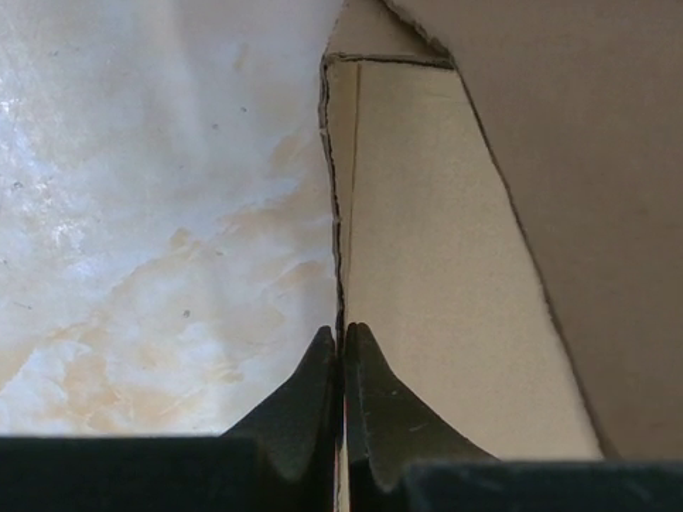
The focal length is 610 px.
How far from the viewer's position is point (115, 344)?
0.185 m

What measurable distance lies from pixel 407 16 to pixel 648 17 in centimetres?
5.4

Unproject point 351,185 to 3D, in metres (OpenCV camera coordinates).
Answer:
(0.003, -0.019, 0.164)

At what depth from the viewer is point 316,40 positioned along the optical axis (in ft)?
0.475

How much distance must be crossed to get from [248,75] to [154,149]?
3.0cm

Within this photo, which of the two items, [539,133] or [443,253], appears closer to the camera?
[539,133]

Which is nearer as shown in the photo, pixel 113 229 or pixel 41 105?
pixel 41 105

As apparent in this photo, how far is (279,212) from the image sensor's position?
168mm

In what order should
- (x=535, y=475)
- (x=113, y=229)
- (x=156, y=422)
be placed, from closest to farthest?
(x=535, y=475) → (x=113, y=229) → (x=156, y=422)

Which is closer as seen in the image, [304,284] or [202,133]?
[202,133]

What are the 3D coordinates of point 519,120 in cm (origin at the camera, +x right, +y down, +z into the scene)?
(2.9, -2.2, 10.0)

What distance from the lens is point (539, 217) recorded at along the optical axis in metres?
0.090

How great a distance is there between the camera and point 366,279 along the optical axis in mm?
183

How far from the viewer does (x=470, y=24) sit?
0.384ft

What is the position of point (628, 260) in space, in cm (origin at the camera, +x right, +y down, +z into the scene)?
(4.1, 0.1, 8.7)

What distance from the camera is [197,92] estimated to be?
14.7 centimetres

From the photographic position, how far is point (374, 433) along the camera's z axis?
0.083 m

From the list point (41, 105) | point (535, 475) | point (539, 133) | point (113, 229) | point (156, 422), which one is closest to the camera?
point (535, 475)

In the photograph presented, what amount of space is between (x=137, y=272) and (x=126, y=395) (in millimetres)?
48

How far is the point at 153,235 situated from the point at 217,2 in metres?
0.063

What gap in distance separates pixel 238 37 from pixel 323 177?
1.64 inches

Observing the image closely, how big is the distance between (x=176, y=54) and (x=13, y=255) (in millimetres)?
71

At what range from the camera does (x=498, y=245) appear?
182 mm
